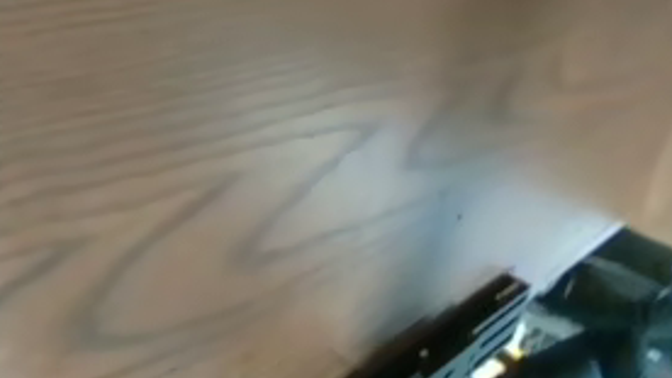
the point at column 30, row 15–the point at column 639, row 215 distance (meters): 0.887
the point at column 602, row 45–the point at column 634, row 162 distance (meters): 0.265
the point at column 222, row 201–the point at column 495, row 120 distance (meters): 0.265
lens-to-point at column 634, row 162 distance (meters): 0.899
